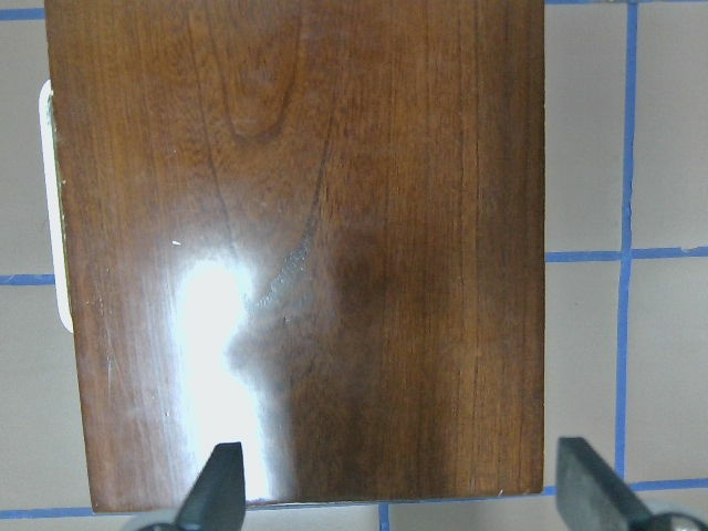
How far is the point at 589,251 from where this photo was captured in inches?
19.67

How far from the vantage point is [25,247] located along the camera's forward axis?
48.8 cm

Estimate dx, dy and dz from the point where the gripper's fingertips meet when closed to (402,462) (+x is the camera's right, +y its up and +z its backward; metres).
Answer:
(0.013, -0.054, -0.131)

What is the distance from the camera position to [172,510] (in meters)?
0.290

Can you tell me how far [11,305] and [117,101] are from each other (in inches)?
13.08

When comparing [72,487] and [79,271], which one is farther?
[72,487]

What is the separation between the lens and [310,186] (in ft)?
0.899

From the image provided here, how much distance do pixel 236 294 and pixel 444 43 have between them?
0.173 meters

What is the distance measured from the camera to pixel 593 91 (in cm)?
48.3

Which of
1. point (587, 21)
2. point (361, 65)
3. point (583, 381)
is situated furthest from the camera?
point (583, 381)

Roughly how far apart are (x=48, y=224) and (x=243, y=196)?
316 mm

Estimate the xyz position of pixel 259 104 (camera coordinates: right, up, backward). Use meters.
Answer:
(-0.051, 0.086, -0.269)

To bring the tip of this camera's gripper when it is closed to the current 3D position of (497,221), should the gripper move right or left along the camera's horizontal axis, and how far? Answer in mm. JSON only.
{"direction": "right", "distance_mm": 64}

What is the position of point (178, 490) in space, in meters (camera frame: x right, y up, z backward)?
(-0.101, -0.126, -0.289)

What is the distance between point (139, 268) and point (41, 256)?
0.283 meters

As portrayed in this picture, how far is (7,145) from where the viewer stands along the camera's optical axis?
478mm

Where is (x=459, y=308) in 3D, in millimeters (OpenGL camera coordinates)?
(57, -22, -283)

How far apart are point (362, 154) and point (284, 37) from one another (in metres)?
0.072

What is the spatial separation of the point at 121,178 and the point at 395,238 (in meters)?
0.149

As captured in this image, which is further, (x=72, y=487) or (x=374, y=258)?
(x=72, y=487)

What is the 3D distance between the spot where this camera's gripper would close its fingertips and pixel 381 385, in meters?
0.126

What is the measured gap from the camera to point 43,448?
509 mm

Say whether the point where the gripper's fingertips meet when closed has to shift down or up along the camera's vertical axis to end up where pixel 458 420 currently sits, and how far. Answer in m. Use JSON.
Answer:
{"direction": "down", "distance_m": 0.029}

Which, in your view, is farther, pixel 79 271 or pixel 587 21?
pixel 587 21

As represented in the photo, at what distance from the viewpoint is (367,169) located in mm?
274

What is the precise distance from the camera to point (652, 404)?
519 mm

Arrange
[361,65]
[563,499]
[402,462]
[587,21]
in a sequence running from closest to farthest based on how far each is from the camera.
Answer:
[563,499] → [361,65] → [402,462] → [587,21]
